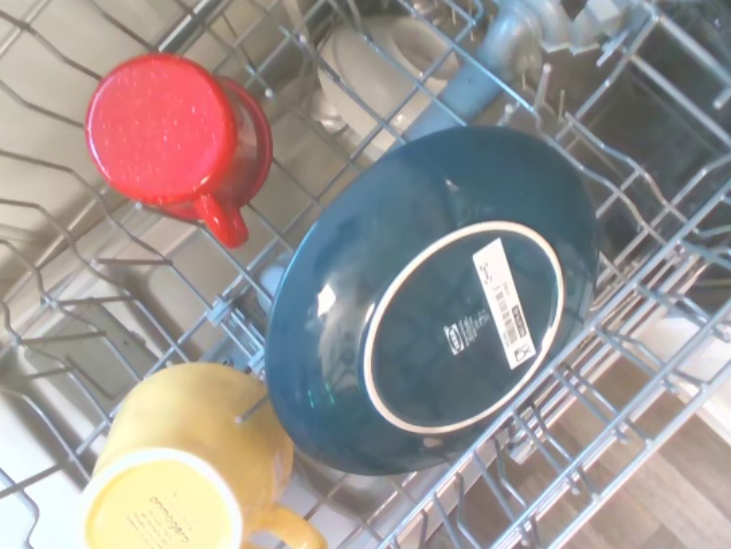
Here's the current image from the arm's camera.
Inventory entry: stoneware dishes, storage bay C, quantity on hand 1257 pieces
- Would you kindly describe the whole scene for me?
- The photo looks down into a dishwasher rack holding several upside-down dishes. A large dark blue dish lies near the middle, with a red mug at the upper left and a yellow mug at the lower left. A pale cup-like item is visible below the rack, and some wood-look flooring shows at the lower right.
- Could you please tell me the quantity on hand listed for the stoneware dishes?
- The quantity on hand is 1257 pieces.
- How far back from the lens is the red mug at (178, 135)? Report lengths in m. Use a full sentence.
- The red mug at (178, 135) appears at a camera distance of 0.426 m.
- What's the camera's distance to the dark blue bowl at (436, 298)? Report lengths in m. Use a full sentence.
- The depth of the dark blue bowl at (436, 298) is 0.397 m.
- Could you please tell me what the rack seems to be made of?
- Metal wire
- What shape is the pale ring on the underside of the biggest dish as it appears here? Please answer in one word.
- Oval
